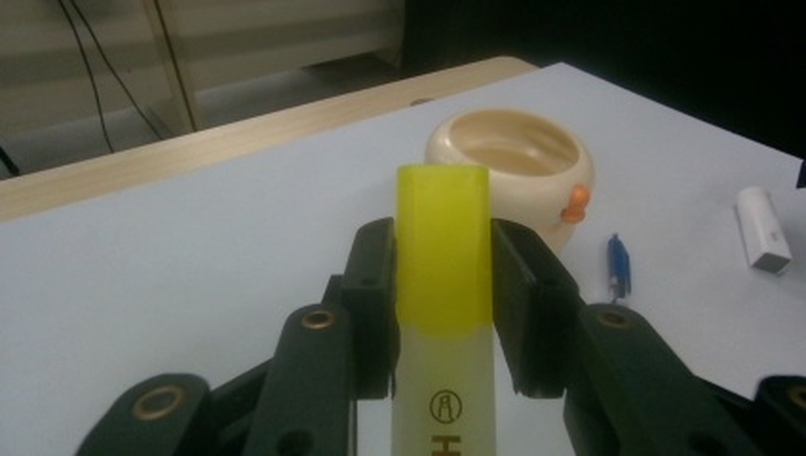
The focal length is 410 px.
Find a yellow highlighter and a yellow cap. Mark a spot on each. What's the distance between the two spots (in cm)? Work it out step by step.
Yellow highlighter: pixel (443, 403), depth ≈ 8.4 cm
Yellow cap: pixel (443, 304), depth ≈ 9.1 cm
Difference in the image plane ≈ 1.9 cm
Depth difference = 9.1 − 8.4 = 0.7 cm
Total distance = √(difference in the image plane² + depth difference²) = √(1.9² + 0.7²) = 2.0 cm
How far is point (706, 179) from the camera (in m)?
0.413
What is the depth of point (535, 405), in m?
0.228
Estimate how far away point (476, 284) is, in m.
0.093
